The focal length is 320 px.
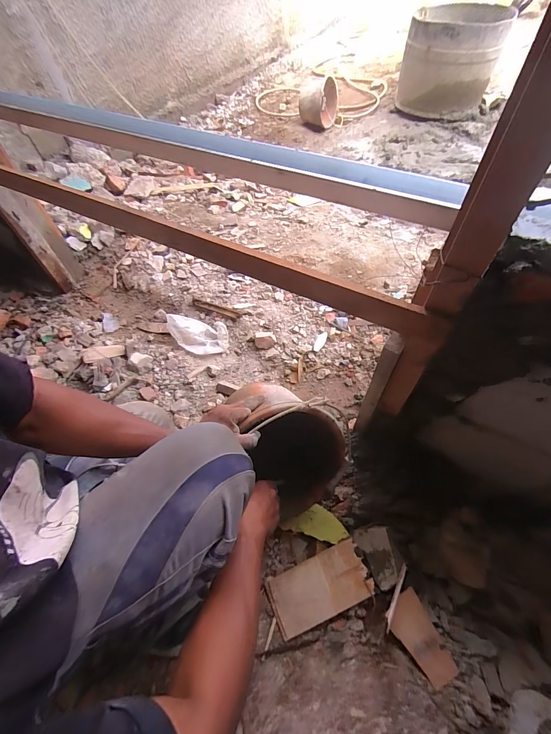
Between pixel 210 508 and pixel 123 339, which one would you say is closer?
pixel 210 508

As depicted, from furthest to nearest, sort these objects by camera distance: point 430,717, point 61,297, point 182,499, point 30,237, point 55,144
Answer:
1. point 55,144
2. point 61,297
3. point 30,237
4. point 430,717
5. point 182,499

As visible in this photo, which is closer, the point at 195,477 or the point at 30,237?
the point at 195,477

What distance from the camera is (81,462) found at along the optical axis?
20.71 inches

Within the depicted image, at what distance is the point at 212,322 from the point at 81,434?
69.9 cm

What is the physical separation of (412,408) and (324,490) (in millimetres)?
262

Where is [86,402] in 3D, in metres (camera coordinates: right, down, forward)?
(-0.257, 0.048, 0.440)

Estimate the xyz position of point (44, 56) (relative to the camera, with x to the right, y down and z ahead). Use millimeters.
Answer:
(-1037, -1393, 1448)

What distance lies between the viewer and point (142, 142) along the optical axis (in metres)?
0.64

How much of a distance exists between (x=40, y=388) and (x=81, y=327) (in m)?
0.74

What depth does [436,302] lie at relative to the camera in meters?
0.43

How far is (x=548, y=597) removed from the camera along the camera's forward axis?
1.953 ft

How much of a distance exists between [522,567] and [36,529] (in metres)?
0.82

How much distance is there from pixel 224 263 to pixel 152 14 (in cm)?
221.5

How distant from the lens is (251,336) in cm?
101.3

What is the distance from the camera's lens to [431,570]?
2.055ft

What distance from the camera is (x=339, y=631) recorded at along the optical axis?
60.9 cm

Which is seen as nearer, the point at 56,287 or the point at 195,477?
the point at 195,477

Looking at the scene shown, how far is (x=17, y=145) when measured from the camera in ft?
5.06

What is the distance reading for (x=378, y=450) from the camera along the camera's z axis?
0.78 m

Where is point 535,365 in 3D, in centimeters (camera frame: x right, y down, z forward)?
(36.1, -0.2, 44.8)

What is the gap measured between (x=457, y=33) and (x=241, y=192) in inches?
56.94

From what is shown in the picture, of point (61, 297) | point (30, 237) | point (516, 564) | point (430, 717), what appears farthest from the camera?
point (61, 297)
